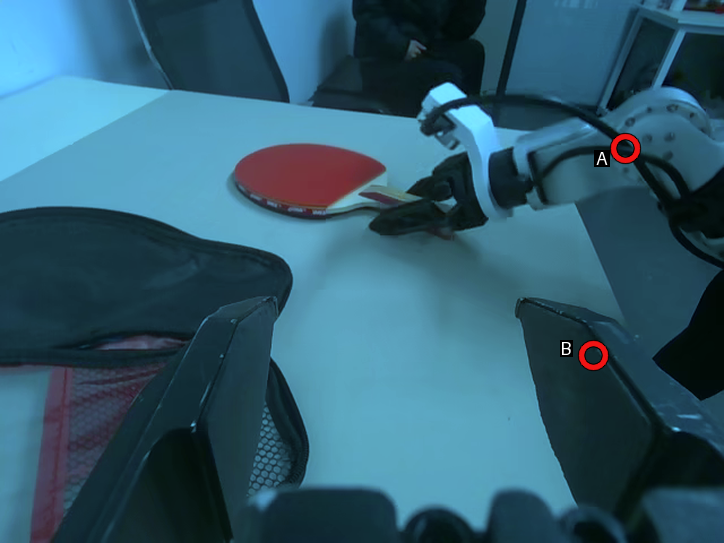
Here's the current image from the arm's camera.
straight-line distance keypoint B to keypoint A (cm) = 28.6
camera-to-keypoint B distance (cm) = 7.1
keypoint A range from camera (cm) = 29.6
